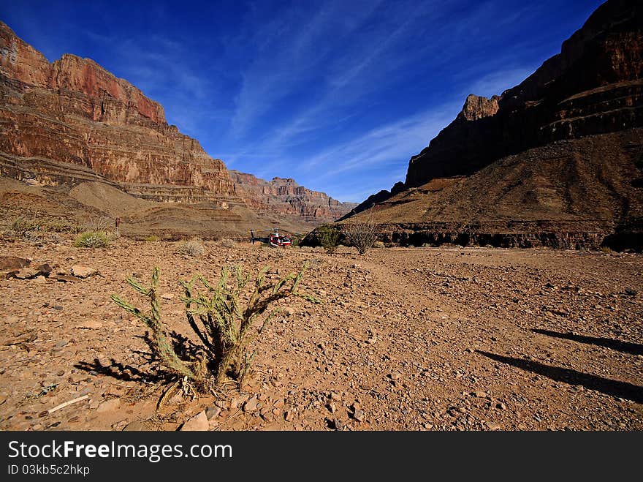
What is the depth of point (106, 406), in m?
2.258
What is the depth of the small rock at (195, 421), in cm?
204.1
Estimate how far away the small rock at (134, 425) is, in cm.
207.0
